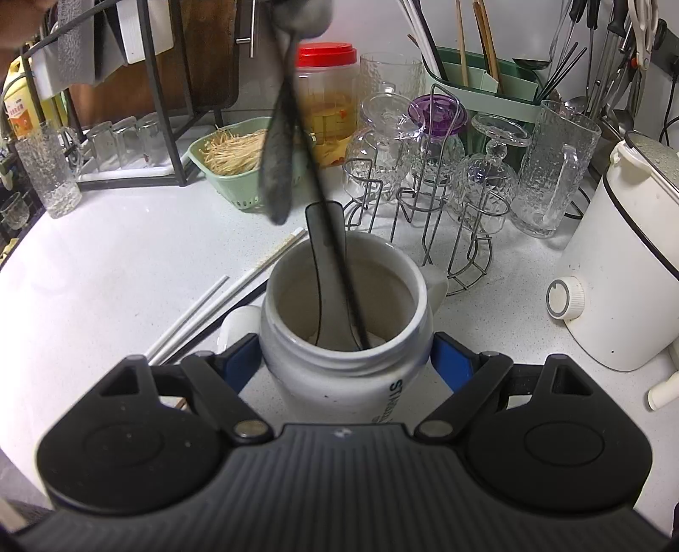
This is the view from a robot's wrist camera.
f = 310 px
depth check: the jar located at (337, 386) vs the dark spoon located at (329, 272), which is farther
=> The dark spoon.
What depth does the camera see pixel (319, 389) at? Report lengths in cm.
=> 10.0 cm.
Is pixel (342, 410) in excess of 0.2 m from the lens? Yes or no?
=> No.
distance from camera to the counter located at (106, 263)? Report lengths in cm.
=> 29.9 cm.
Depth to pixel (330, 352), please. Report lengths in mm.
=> 97 mm.
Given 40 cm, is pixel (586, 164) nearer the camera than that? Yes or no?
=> Yes.
